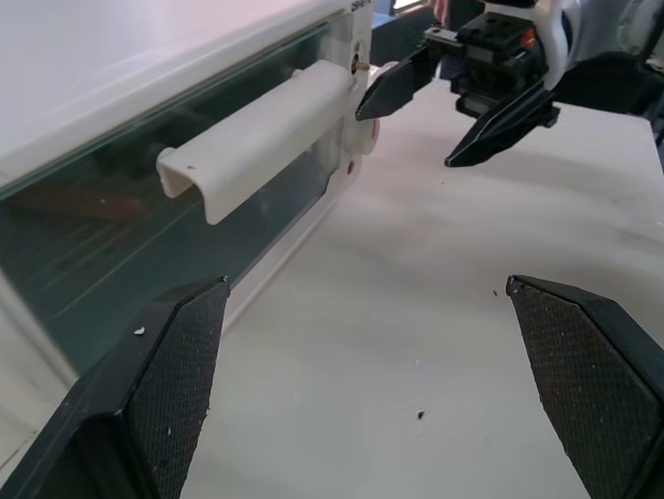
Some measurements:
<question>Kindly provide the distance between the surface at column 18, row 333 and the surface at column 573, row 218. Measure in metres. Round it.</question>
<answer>0.44 metres</answer>
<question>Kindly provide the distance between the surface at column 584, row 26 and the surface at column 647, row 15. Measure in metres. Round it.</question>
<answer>0.05 metres</answer>
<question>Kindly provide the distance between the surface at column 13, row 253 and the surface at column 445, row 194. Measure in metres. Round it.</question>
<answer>0.36 metres</answer>
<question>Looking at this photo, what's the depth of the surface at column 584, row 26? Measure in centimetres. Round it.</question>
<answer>26 centimetres</answer>
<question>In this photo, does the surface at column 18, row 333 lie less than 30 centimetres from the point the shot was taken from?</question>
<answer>Yes</answer>
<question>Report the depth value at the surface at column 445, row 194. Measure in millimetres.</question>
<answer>421 millimetres</answer>
